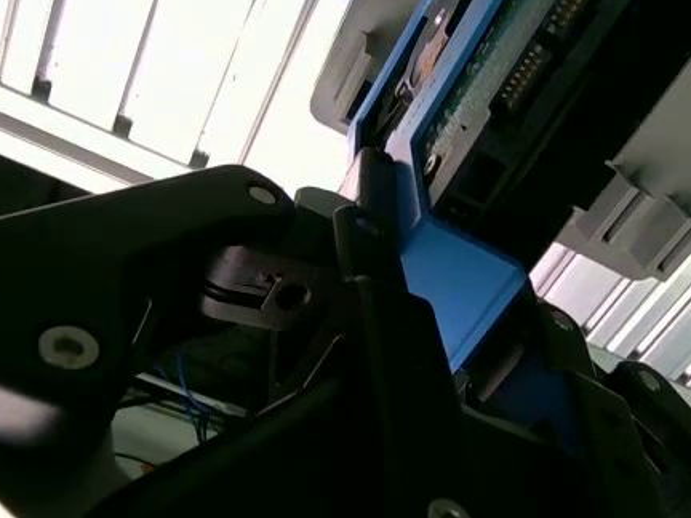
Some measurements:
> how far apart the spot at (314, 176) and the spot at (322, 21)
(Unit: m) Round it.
About 0.08 metres apart.
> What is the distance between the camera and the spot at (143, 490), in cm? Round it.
That's 6 centimetres.
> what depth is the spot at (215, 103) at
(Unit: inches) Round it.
12 inches, roughly.
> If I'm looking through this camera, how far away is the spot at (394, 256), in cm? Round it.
That's 11 centimetres.
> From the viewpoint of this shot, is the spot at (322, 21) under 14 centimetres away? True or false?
False.
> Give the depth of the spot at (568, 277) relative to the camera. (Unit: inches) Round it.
That's 14 inches.
